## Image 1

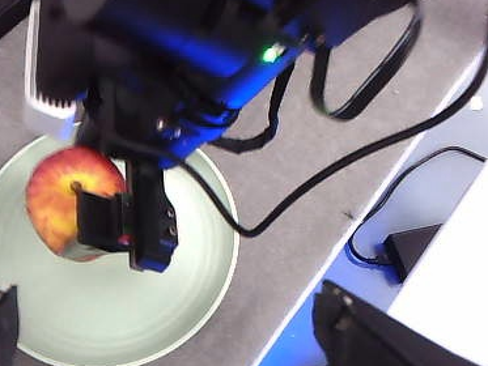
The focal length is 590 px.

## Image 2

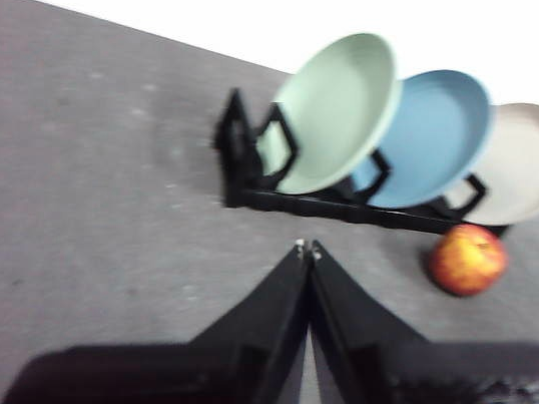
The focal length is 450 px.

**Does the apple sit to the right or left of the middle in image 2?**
Right

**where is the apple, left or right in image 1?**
Left

